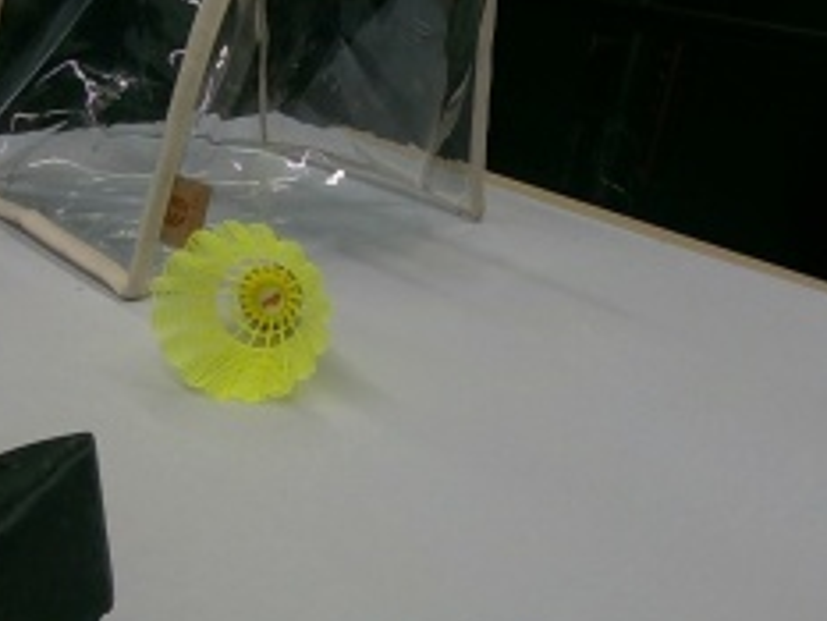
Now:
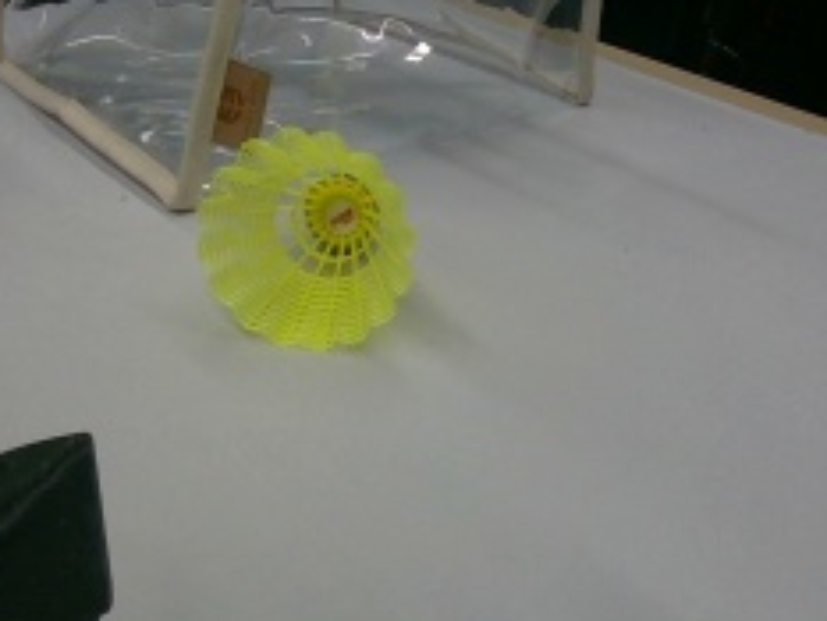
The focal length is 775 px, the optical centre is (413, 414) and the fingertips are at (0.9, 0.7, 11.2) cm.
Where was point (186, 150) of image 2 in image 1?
[136, 248]
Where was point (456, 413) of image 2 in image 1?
[370, 448]
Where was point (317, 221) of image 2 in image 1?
[250, 304]
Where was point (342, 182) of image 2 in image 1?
[271, 270]
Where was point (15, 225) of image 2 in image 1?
out of view
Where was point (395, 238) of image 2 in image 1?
[315, 309]
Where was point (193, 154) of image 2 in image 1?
[143, 251]
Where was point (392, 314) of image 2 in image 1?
[313, 370]
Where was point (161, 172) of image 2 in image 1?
[113, 266]
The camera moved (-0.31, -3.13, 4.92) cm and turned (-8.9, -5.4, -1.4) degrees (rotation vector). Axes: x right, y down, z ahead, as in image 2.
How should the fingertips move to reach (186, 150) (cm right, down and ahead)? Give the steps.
Match in image 1: (136, 248)
Lens distortion: small
Corrected for the turn = (136, 248) rotated by (8.9, 5.4, 1.4) degrees = (211, 117)
Disparity in y = 117 - 150 = -33 px
Pixels from centre = 117 - 414 = -297 px
Depth = (focal length * move down - pixels from centre * move ahead) / disparity = (775 * (-3.13) - (-297) * 4.92) / (-33) = (-2425.75 - (-1461.24)) / (-33) = -964.51 / (-33) = 29.2 cm
Right of the camera = (x - centre x) * depth / focal length = (186 - 413) * 29.2 / 775 = -8.6 cm
Down from the camera = (y - centre y) * depth / focal length = (150 - 414) * 29.2 / 775 = -9.9 cm
Offset = (right, down, depth) - fingertips = (-8.6, -9.9, 29.2) - (0.9, 0.7, 11.2) = (-9.5, -10.6, 18.0) cm
Would the fingertips close on that exact spot? no
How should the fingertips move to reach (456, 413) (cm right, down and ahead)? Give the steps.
Match in image 1: (370, 448)
Lens distortion: small
Corrected for the turn = (370, 448) rotated by (8.9, 5.4, 1.4) degrees = (444, 327)
Disparity in y = 327 - 413 = -86 px
Pixels from centre = 327 - 414 = -87 px
Depth = (focal length * move down - pixels from centre * move ahead) / disparity = (775 * (-3.13) - (-87) * 4.92) / (-86) = (-2425.75 - (-428.04)) / (-86) = -1997.71 / (-86) = 23.2 cm
Right of the camera = (x - centre x) * depth / focal length = (456 - 413) * 23.2 / 775 = 1.3 cm
Down from the camera = (y - centre y) * depth / focal length = (413 - 414) * 23.2 / 775 = 0.0 cm
Offset = (right, down, depth) - fingertips = (1.3, 0.0, 23.2) - (0.9, 0.7, 11.2) = (0.4, -0.7, 12.0) cm
Would the fingertips close on that exact spot? no
